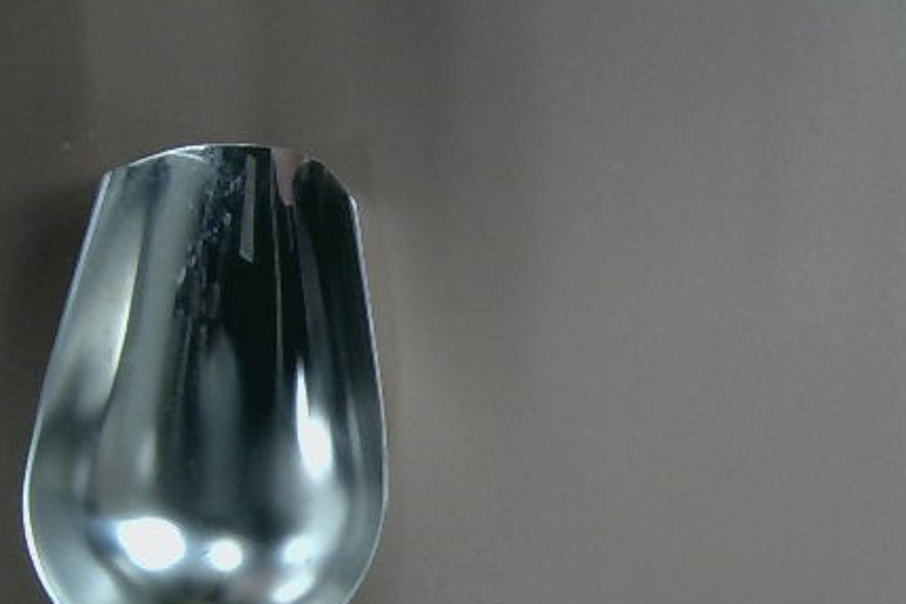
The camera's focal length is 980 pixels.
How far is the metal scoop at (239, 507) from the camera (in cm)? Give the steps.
Physical size ~ 9.6 cm
Edges: (24, 507), (385, 507)
Apparent size = 385 - 24 = 361 px
Depth = focal length * physical size / apparent size = 980 * 9.6 / 361 = 26.1 cm
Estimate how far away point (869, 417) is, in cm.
32.0
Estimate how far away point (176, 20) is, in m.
0.282
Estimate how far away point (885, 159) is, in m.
0.306
